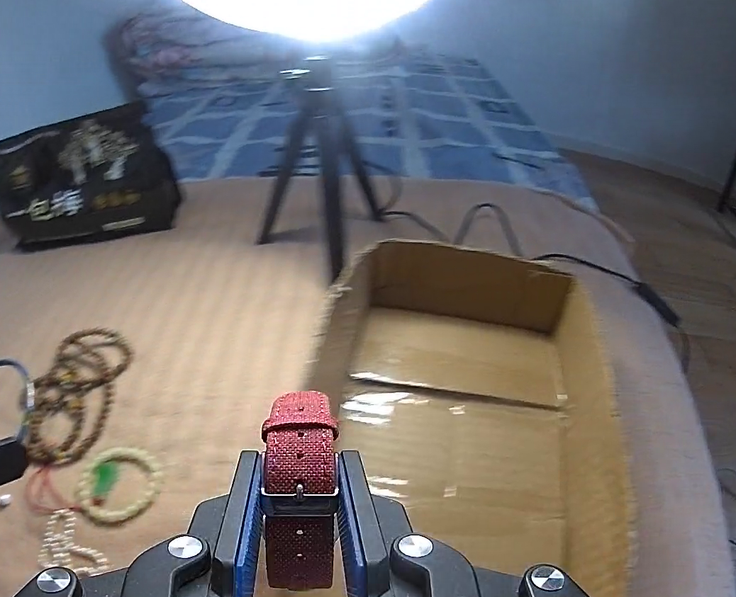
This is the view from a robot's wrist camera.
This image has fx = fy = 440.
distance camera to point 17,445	12.7 cm
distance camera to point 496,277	32.4 cm
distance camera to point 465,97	91.6 cm
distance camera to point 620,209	122.0 cm
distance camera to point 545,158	65.9 cm
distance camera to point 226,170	59.3 cm
